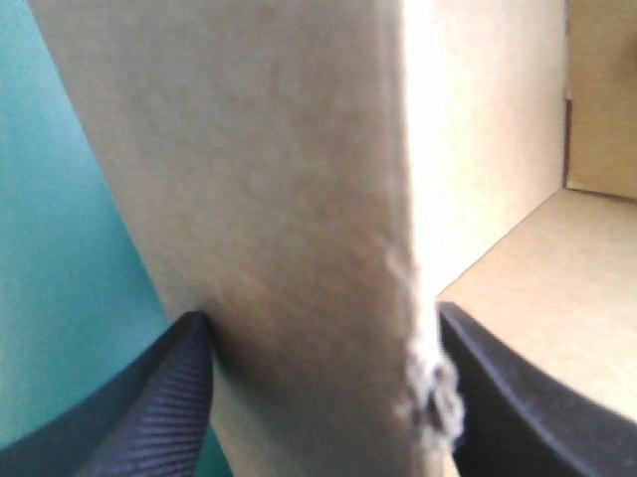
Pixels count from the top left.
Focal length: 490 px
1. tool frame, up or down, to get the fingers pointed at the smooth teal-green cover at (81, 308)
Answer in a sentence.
In the tool frame, pointing straight at the smooth teal-green cover at (81, 308) requires the gripper to move down.
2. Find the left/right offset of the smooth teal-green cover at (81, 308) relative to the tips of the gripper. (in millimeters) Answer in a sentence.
The left/right gap between the gripper fingers and the smooth teal-green cover at (81, 308) measures 125 millimeters left.
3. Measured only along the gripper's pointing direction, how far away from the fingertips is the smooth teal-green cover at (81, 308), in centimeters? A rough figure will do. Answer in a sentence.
Ignoring sideways offset, the smooth teal-green cover at (81, 308) is ahead of the fingertips along the approach axis by 13 centimeters.
